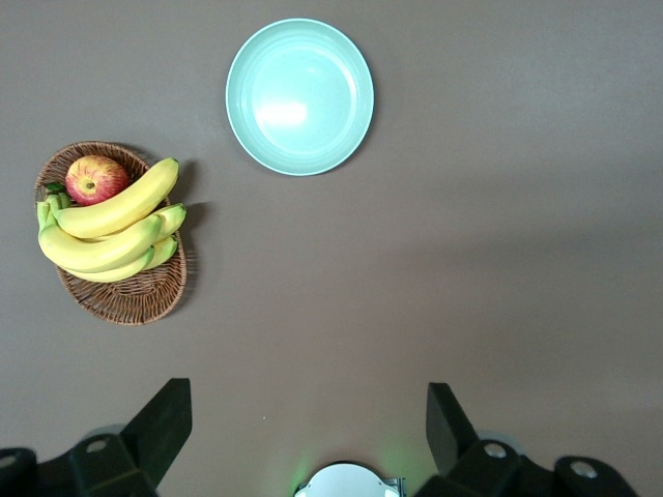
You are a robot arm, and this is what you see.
From the camera, how far is the spot at pixel (289, 38)? A rough figure will do. -> 0.53 meters
Based on this photo, what's the distance between the spot at pixel (353, 338) and the spot at pixel (289, 38)? A rough figure will do. -> 0.45 meters
Report the depth value at the spot at pixel (171, 297). A rough figure will do. -> 0.61 meters
Distance between the spot at pixel (317, 70) and the spot at pixel (198, 340) please
A rough figure will do. -> 0.46 meters
How far off is the spot at pixel (237, 300) from whoever took this picture? A rough figure will do. -> 0.64 meters
From the camera, how far is the spot at pixel (198, 340)? A rough figure will do. -> 0.66 meters
